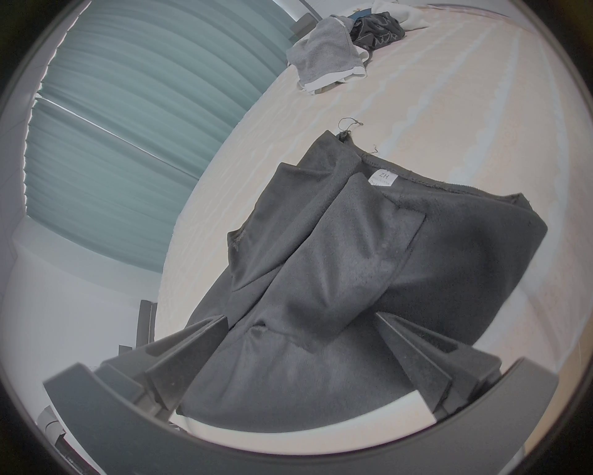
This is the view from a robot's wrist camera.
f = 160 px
Between pixel (257, 337) and pixel (187, 173), the one closer to the camera is pixel (257, 337).
The distance from the camera to pixel (420, 242) is 84 millimetres.
The photo places pixel (319, 175) at a depth of 153 millimetres.
Looking at pixel (352, 280) and pixel (210, 288), the one further back is pixel (210, 288).
In camera coordinates, pixel (319, 124) has a depth of 220 millimetres.
The direct distance between pixel (319, 175) and pixel (210, 288) works out to 275 millimetres.
Pixel (257, 337) lies at a distance from pixel (319, 124) of about 299 millimetres.
